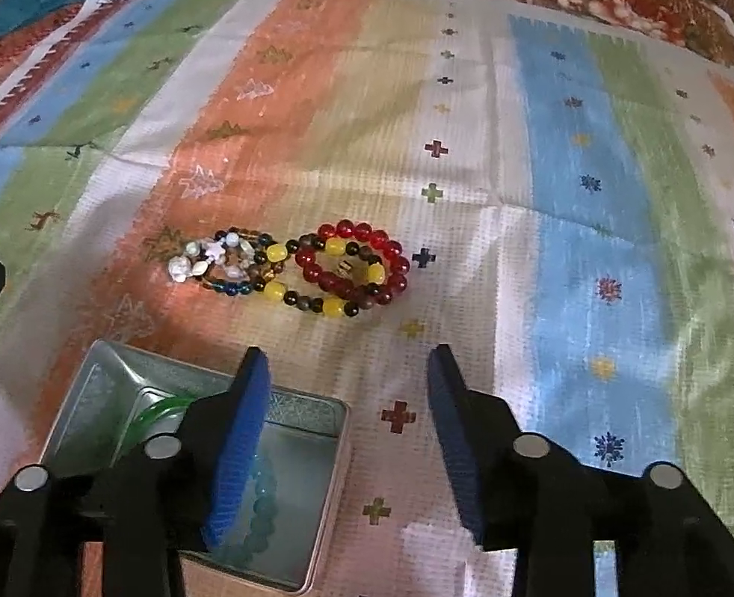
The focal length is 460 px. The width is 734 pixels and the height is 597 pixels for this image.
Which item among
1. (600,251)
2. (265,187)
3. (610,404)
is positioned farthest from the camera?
(265,187)

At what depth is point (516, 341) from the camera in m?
0.285

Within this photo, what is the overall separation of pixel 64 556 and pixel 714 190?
0.541 m

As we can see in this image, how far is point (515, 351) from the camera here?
280 mm

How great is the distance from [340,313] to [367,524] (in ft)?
0.437

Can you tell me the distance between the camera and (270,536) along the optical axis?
0.223m

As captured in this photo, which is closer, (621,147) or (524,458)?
(524,458)

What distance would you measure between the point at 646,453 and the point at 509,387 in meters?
0.109

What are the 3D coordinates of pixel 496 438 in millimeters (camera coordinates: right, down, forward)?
(26, 29, 88)

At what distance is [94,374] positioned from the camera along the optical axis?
21.0cm

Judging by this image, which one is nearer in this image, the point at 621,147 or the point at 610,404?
the point at 610,404

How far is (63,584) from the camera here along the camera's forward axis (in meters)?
0.051

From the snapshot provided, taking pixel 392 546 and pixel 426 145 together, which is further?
pixel 426 145

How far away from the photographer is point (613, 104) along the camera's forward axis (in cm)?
43.1

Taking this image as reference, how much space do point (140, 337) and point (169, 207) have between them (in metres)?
0.117

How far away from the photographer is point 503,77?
1.442 feet

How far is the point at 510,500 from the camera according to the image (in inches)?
2.92

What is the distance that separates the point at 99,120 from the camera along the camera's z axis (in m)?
0.396

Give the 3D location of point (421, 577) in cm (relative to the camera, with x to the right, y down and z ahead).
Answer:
(2.8, 14.4, 20.3)

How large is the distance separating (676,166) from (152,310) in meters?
0.498

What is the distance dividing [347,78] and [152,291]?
28.6 centimetres

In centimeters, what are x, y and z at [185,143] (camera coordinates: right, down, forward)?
(-16.6, -13.9, 37.9)

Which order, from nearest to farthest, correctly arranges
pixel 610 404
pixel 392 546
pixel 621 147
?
pixel 392 546, pixel 610 404, pixel 621 147
